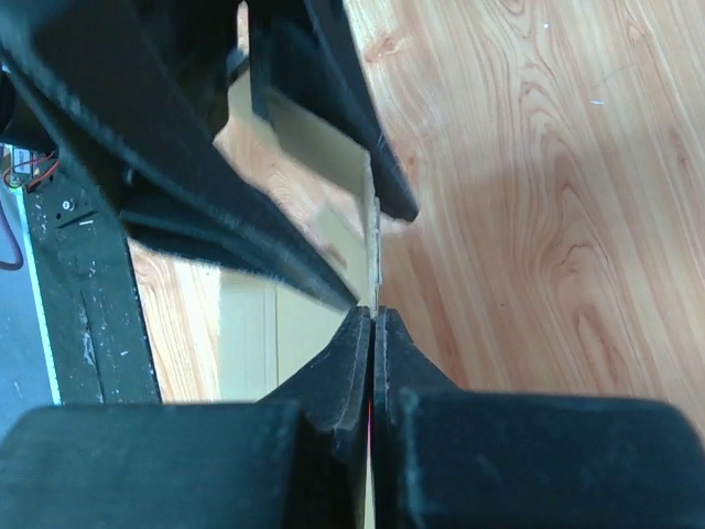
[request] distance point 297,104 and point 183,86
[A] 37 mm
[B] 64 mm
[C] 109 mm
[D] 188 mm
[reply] A
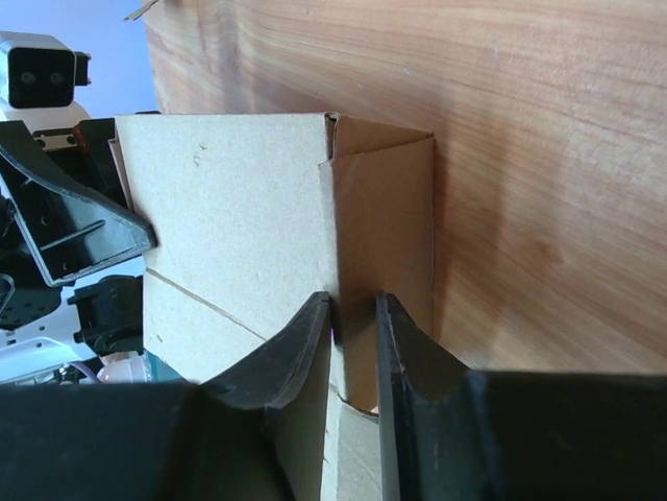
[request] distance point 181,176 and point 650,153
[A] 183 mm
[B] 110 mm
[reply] A
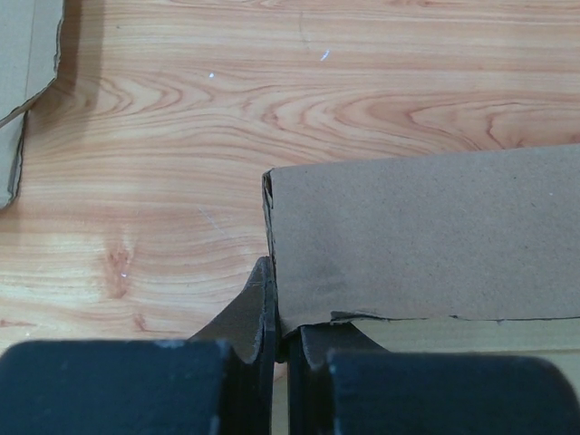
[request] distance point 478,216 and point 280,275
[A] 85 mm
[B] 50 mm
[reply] B
